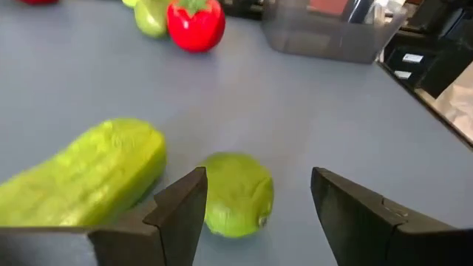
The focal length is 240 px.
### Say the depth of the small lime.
13 cm

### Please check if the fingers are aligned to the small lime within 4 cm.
yes

